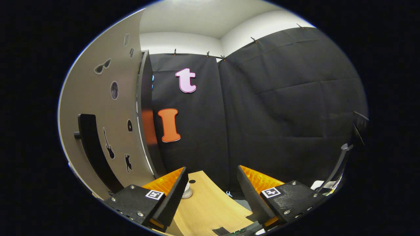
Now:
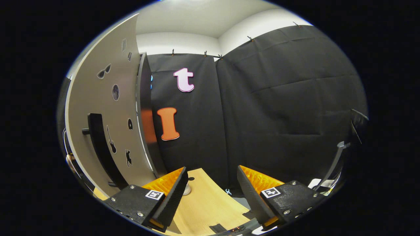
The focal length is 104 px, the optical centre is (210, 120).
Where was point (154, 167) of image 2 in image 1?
[154, 170]
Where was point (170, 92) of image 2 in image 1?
[171, 93]
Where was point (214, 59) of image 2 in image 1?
[217, 59]
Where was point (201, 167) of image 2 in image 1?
[202, 170]
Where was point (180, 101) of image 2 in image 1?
[181, 102]
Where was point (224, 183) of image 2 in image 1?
[225, 185]
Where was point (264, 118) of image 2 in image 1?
[267, 120]
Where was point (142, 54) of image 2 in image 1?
[144, 52]
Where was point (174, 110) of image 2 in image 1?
[175, 111]
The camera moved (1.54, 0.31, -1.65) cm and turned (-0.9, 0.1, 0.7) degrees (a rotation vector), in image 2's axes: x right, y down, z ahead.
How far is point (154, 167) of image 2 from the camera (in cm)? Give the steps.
Match in image 1: (154, 170)
Lens distortion: too large to triangulate
Depth by eye ≈ 32.9 cm
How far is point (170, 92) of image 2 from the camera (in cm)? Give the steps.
Match in image 1: (171, 93)
Lens distortion: too large to triangulate
Depth by eye ≈ 76.9 cm
